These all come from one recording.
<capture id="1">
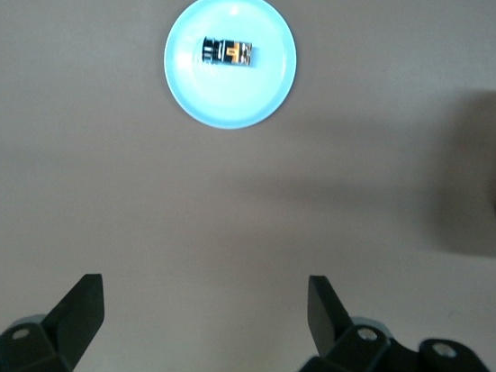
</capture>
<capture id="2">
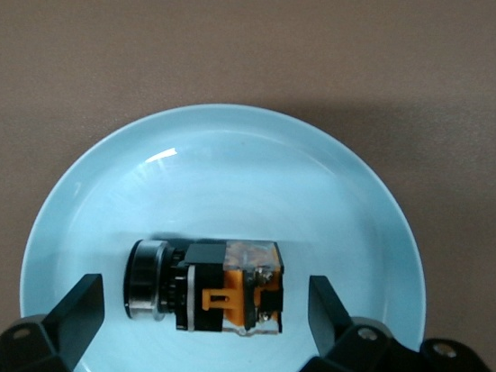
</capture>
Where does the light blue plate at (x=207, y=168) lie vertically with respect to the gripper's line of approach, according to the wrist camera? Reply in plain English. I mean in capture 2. 5.9 cm up in the tool frame.
